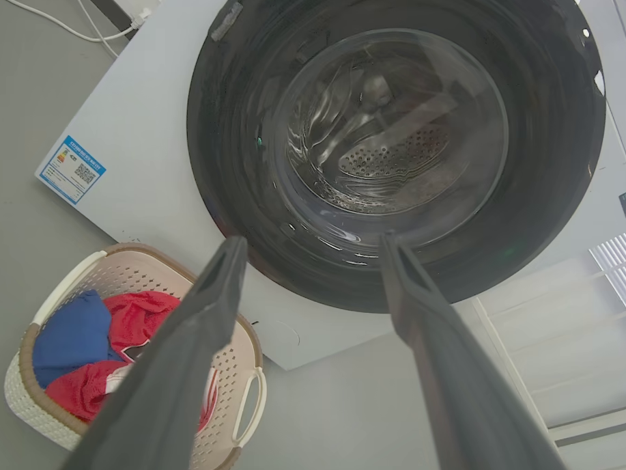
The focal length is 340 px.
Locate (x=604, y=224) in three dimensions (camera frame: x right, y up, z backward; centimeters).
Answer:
(40.9, 1.4, -44.6)

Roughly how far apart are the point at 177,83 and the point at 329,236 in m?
0.294

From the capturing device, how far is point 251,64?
0.368 meters

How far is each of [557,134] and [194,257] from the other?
1.799 feet

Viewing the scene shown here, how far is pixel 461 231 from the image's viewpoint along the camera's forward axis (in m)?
0.464

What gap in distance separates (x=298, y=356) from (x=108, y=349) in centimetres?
37.0

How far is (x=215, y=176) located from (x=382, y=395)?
2.969 feet

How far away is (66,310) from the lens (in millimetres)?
466

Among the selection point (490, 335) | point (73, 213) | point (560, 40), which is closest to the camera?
point (560, 40)

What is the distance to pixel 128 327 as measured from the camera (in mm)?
482

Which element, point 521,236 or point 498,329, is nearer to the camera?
point 521,236

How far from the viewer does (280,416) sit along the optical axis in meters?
0.724

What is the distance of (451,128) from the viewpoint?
1.383ft

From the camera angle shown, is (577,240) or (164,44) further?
(577,240)

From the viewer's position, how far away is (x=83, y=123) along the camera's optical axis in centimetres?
46.6

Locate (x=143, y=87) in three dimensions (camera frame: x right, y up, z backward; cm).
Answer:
(-21.7, 18.8, -42.5)

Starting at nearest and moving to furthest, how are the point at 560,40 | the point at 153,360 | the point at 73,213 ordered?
the point at 153,360 → the point at 560,40 → the point at 73,213

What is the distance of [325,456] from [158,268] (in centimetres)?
57.3

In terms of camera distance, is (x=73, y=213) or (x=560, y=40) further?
(x=73, y=213)

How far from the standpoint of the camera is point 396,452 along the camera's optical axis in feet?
3.199

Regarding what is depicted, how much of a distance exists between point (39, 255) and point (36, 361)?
179 millimetres

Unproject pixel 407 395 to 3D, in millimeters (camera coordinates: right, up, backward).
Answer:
(328, -560, -1175)

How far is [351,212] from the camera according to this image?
54.1 centimetres
